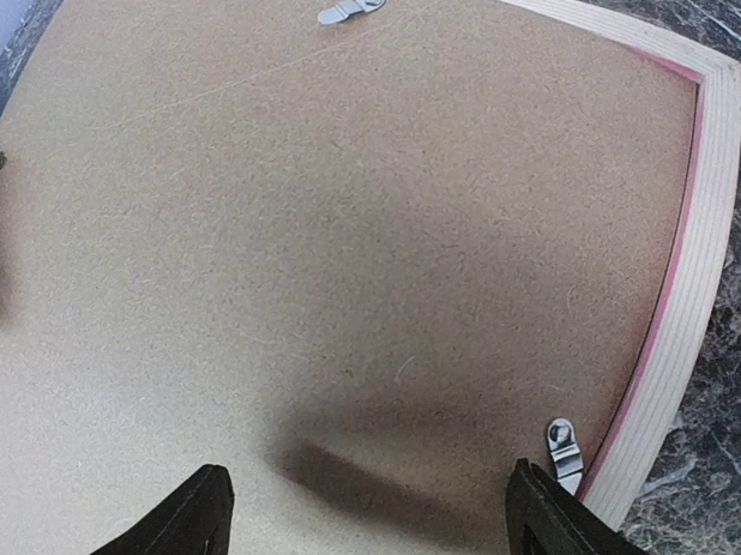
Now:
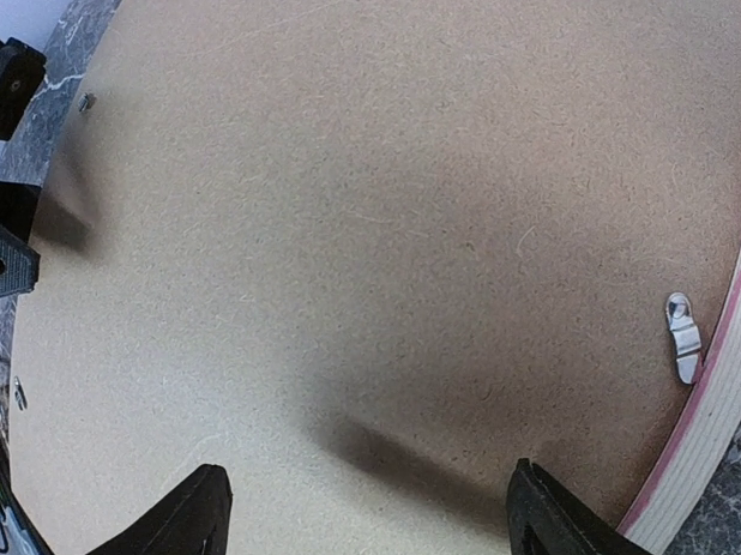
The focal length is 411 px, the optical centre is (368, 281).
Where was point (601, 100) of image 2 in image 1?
[506, 216]
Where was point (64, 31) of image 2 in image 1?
[8, 61]
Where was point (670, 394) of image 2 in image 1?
hidden
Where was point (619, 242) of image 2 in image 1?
[509, 368]
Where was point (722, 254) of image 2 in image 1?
[618, 377]
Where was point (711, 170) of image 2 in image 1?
[617, 291]
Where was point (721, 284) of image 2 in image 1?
[614, 406]
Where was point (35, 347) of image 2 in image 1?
out of view
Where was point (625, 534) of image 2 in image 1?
on the gripper
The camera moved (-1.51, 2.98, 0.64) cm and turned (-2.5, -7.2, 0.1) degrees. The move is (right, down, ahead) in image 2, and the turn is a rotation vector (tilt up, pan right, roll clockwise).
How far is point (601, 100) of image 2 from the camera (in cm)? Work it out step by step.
Same point in image 1: (506, 216)
Lens distortion: too large to triangulate
Depth by eye ≈ 9.9 cm
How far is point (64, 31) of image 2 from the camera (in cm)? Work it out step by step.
Same point in image 1: (8, 61)
Lens distortion: too large to triangulate
Depth by eye ≈ 34.3 cm
